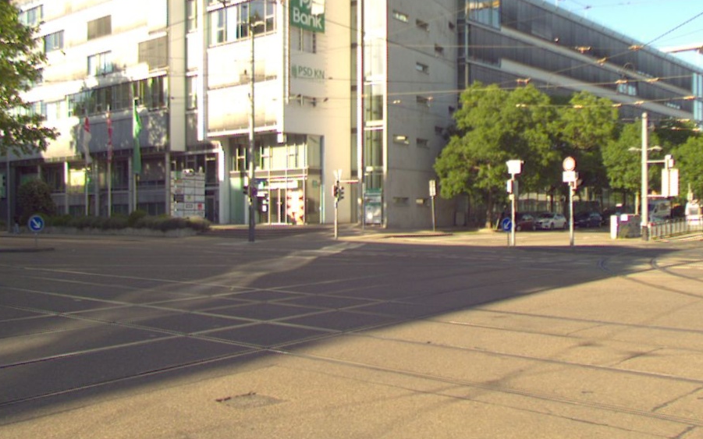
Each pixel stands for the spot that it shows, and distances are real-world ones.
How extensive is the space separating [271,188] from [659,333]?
53062 mm

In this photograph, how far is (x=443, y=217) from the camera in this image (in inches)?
2447

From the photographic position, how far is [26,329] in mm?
9653

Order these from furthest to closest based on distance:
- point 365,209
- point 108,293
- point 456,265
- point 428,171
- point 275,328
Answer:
point 428,171
point 365,209
point 456,265
point 108,293
point 275,328

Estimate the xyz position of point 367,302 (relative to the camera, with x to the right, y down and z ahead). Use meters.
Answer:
(0.24, 1.29, 12.53)

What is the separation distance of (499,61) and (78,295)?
196ft

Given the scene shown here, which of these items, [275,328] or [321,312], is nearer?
[275,328]

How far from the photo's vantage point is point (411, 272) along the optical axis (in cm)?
1853

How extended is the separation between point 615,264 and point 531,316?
1134 centimetres

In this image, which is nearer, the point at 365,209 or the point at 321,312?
the point at 321,312

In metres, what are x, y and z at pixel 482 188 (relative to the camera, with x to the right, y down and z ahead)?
(9.92, -2.34, 59.54)

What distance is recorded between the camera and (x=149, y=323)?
10.0m

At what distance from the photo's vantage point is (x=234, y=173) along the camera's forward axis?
2398 inches

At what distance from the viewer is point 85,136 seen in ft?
193

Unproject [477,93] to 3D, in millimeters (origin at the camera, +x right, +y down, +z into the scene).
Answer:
(9202, -8959, 57403)

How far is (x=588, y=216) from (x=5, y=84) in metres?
51.6

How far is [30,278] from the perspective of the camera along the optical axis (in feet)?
55.6

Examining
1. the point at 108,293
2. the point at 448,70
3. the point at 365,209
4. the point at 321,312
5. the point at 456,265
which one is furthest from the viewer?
the point at 448,70

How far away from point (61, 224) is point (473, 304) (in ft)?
175

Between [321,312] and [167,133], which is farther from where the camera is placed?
[167,133]

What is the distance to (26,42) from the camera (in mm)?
37237

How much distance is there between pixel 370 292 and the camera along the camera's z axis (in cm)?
1392

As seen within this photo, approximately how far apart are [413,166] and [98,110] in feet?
102
